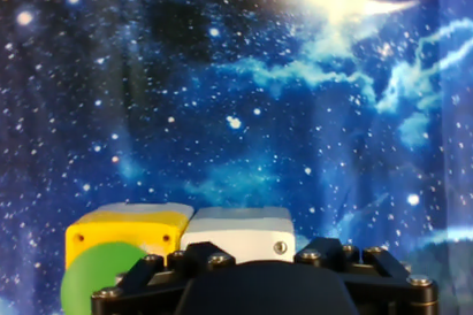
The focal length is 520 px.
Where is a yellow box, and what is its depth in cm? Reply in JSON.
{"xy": [142, 224], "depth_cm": 31.8}
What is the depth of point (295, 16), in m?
0.384
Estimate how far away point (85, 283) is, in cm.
29.7
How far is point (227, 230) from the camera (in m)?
0.316
